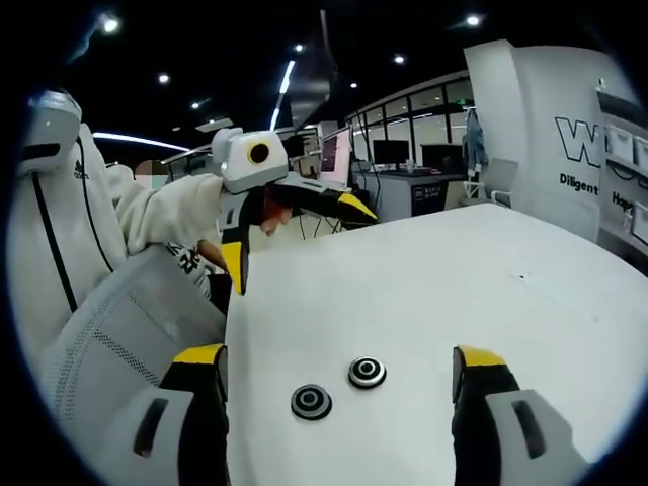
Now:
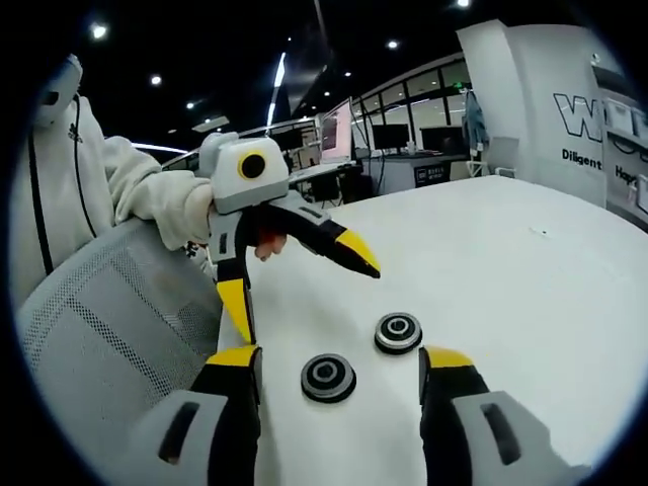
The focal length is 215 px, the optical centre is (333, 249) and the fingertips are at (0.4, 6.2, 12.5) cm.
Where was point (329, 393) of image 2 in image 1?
[312, 413]
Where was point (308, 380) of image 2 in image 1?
[296, 403]
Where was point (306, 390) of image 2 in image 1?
[294, 410]
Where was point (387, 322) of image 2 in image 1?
[358, 364]
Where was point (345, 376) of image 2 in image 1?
[323, 402]
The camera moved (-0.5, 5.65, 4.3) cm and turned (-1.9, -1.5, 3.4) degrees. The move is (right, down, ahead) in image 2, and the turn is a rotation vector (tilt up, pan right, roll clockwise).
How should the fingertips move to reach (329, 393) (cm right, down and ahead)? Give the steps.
Match in image 1: (312, 413)
Lens distortion: too large to triangulate
Estimated depth: about 13.1 cm
Right of the camera: about -0.3 cm
Down from the camera: about 10.5 cm
From the fingertips = (right, down, depth) - fingertips = (-0.3, 10.5, 13.1) - (0.4, 6.2, 12.5) = (-0.7, 4.3, 0.6) cm
Would the fingertips close on that exact spot? no
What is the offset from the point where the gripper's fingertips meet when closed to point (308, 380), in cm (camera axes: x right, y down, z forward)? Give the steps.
Match in image 1: (296, 403)
Lens distortion: too large to triangulate
Estimated depth: about 14.3 cm
Right of the camera: about -2.0 cm
Down from the camera: about 10.1 cm
From the fingertips = (right, down, depth) - fingertips = (-2.0, 10.1, 14.3) - (0.4, 6.2, 12.5) = (-2.4, 3.9, 1.8) cm
Would the fingertips close on that exact spot? no
